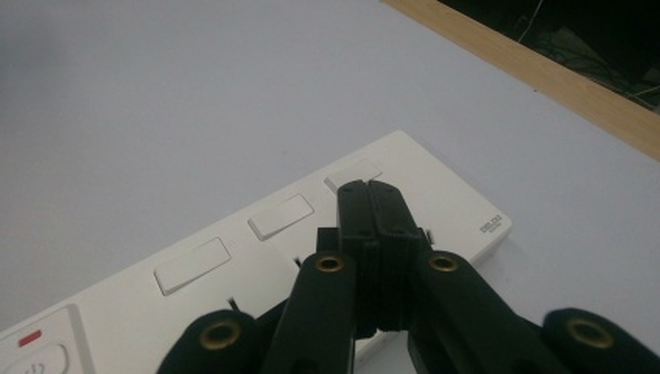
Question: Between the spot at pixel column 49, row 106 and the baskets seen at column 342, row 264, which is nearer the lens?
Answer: I don't see any baskets in this image.

